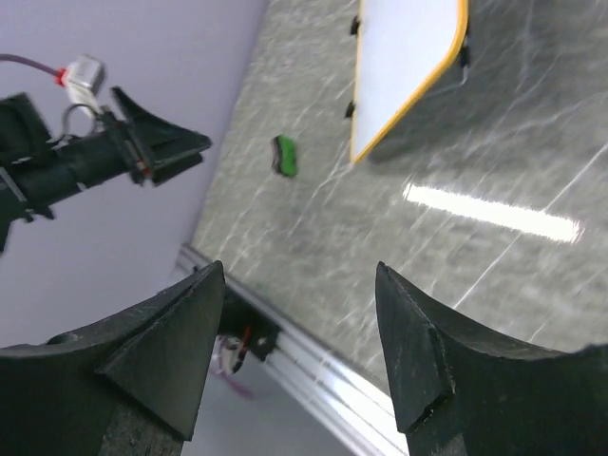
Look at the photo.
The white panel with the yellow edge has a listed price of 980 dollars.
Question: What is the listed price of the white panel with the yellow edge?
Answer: 980 dollars

Question: Based on this wrist cam shot, is the spot at <404, 66> left of where the TCP is now? Answer yes or no.
Answer: No.

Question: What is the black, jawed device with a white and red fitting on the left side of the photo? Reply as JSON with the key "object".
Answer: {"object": "robot gripper"}

Question: Teleop check — nudging the hand 41 cm forward, would it still be short of the spot at <404, 66>? Answer yes or no.
Answer: No.

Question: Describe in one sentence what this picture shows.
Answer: Two dark gripper fingers frame a view of a shiny grey surface with a small green and black object on it, a white panel with a yellow edge, and another black gripper at the left.

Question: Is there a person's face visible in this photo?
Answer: No, there is no person's face visible.

